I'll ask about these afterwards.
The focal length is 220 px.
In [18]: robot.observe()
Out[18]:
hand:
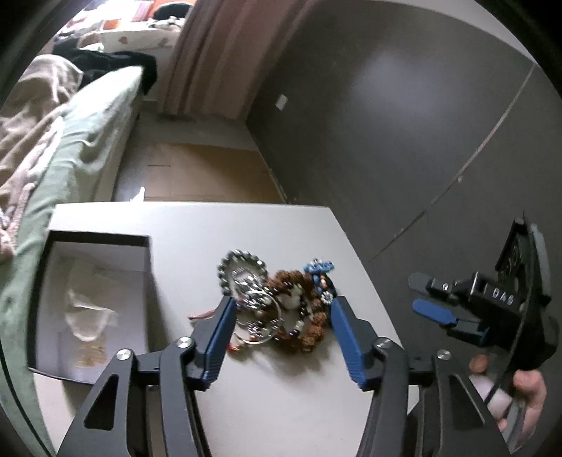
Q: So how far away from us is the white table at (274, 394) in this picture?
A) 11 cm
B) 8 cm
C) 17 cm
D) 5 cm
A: C
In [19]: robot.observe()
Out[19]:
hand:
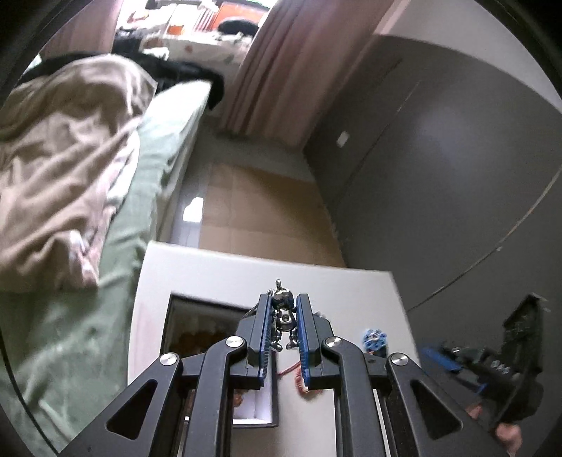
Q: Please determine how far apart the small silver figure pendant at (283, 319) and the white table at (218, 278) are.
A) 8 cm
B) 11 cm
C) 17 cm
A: C
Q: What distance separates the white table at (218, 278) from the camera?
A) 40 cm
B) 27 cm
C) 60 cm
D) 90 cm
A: B
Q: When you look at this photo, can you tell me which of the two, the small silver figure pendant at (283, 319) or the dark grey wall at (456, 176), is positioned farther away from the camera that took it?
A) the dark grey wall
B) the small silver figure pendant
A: A
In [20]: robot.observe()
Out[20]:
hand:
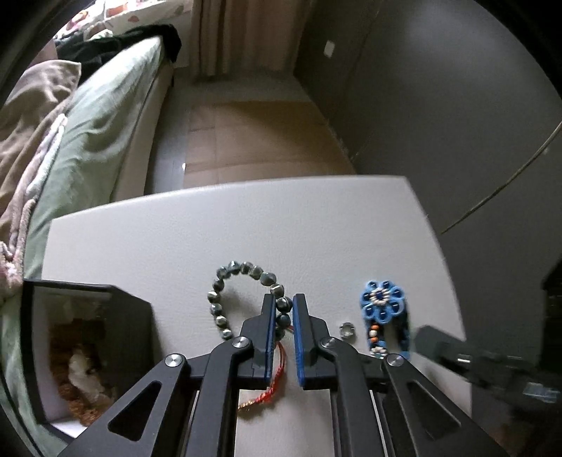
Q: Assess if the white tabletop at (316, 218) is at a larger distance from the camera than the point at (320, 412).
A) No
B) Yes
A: B
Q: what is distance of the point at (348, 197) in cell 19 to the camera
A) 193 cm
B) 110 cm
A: B
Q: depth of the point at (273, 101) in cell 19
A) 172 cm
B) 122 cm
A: B
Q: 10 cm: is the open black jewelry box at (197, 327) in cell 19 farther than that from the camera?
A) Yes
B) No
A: A
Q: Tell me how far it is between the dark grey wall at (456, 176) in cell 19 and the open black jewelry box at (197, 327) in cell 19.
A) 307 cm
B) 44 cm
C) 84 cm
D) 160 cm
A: C
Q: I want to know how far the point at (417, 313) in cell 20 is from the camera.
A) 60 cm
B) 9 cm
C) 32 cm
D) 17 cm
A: D
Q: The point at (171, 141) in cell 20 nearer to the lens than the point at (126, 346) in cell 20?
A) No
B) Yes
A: A
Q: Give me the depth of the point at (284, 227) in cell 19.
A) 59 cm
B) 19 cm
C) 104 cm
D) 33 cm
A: C
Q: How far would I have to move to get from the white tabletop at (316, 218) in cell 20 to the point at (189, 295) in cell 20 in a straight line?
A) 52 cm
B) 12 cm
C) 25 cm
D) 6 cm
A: B
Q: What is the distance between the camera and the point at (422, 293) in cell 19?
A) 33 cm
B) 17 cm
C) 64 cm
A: C
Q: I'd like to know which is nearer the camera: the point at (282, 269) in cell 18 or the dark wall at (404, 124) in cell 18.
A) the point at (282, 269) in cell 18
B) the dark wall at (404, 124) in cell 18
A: A
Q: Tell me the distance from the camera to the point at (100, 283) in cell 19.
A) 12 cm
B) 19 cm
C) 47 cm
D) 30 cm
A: B
